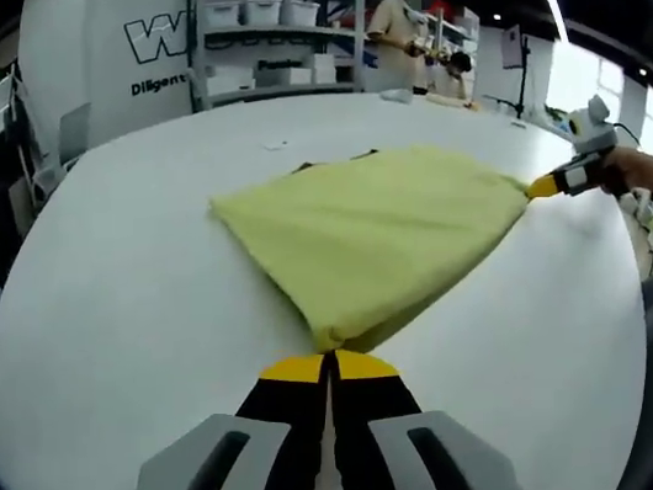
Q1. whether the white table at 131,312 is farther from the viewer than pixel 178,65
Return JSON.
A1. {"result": false}

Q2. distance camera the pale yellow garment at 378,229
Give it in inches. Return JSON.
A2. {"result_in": 7.8}

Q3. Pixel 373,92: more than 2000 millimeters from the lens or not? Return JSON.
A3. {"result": false}

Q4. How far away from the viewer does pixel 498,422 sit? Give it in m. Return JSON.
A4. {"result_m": 0.093}

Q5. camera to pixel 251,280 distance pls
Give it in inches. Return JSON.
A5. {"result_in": 7.0}

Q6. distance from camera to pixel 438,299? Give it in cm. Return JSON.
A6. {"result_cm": 16.2}

